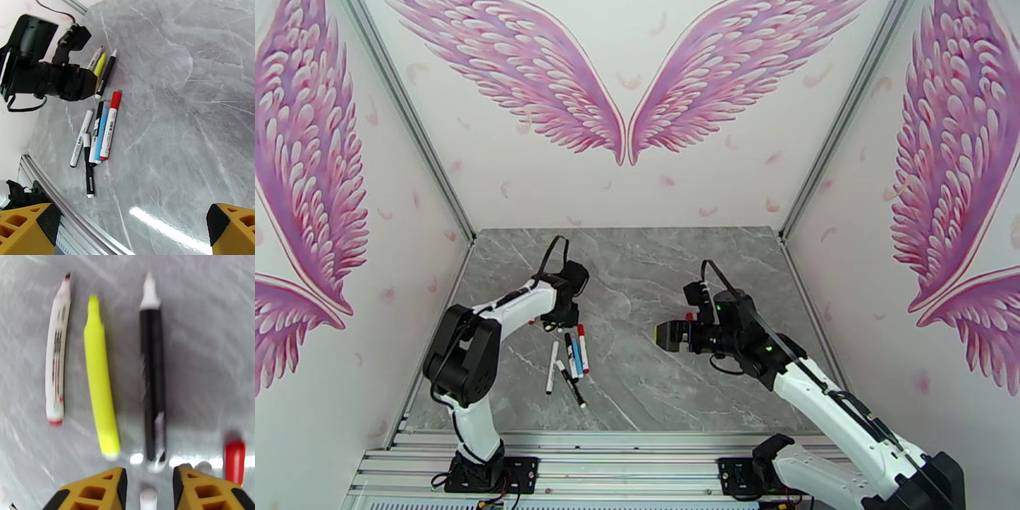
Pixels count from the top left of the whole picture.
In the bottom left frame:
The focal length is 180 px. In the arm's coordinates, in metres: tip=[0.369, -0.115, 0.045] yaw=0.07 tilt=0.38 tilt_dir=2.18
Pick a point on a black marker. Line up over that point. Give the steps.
Black marker: pixel (153, 381)
Spot straight below the gripper: (161, 453)
Error right in the picture ≈ -0.006 m
Error up in the picture ≈ 0.049 m
Picture right, in the arm's axes = (cos(yaw), sin(yaw)) = (cos(0.07), sin(0.07)) = (0.998, 0.070)
Picture up, in the arm's axes = (-sin(yaw), cos(yaw)) = (-0.070, 0.998)
Move = error right × picture right + error up × picture up = -0.006 × (0.998, 0.070) + 0.049 × (-0.070, 0.998) = (-0.009, 0.048) m
New position = tip + move = (0.369, -0.115) + (-0.009, 0.048) = (0.360, -0.067) m
Distance to move = √((-0.009)² + 0.048²) = 0.049 m
Lined up already (within 0.02 m)? 0.049 ≥ 0.02, so no
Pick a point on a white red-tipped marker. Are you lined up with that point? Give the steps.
White red-tipped marker: pixel (56, 355)
Spot straight below the gripper: (161, 453)
Error right in the picture ≈ -0.084 m
Error up in the picture ≈ 0.067 m
Picture right, in the arm's axes = (cos(yaw), sin(yaw)) = (cos(0.07), sin(0.07)) = (0.998, 0.070)
Picture up, in the arm's axes = (-sin(yaw), cos(yaw)) = (-0.070, 0.998)
Move = error right × picture right + error up × picture up = -0.084 × (0.998, 0.070) + 0.067 × (-0.070, 0.998) = (-0.089, 0.061) m
New position = tip + move = (0.369, -0.115) + (-0.089, 0.061) = (0.280, -0.054) m
Distance to move = √((-0.089)² + 0.061²) = 0.108 m
Lined up (within 0.02 m)? 0.108 ≥ 0.02, so no
